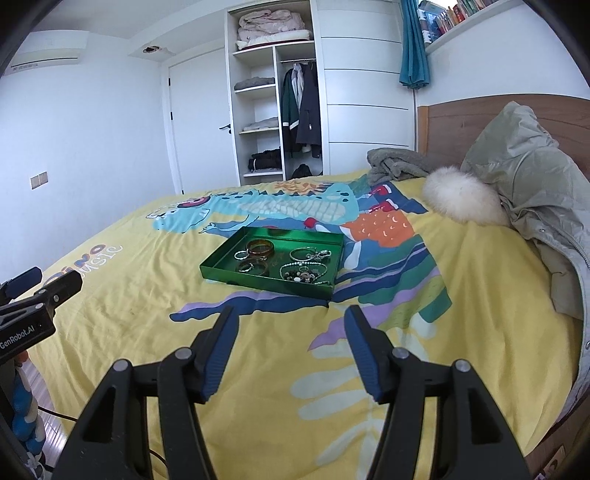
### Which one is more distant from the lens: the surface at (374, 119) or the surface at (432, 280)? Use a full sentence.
Out of the surface at (374, 119) and the surface at (432, 280), the one further from the camera is the surface at (374, 119).

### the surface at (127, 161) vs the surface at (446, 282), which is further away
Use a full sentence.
For the surface at (127, 161) versus the surface at (446, 282), the deeper object is the surface at (127, 161).

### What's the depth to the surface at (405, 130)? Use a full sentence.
The distance between the lens and the surface at (405, 130) is 141 centimeters.

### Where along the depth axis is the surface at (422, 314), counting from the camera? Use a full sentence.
The camera is separated from the surface at (422, 314) by 30 centimeters.

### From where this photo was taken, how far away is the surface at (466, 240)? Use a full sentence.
The estimated depth of the surface at (466, 240) from the camera is 33 centimeters.

